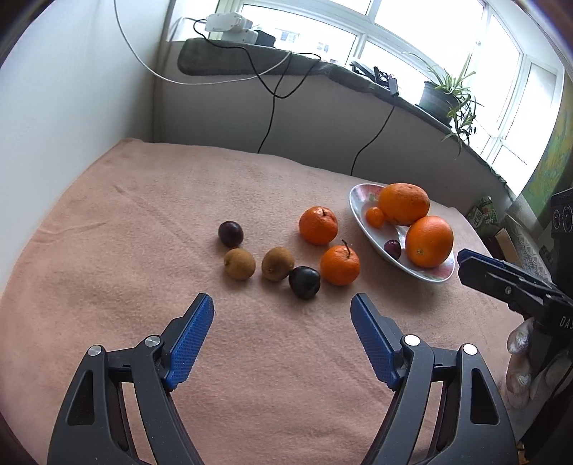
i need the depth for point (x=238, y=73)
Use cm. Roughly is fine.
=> 35 centimeters
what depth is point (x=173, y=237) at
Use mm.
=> 186 millimeters
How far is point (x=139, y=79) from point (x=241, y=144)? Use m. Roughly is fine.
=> 0.28 meters
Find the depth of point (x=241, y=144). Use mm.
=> 460 millimeters
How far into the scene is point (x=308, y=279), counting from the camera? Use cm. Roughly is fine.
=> 17 centimeters
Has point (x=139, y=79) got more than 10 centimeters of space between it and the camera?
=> yes
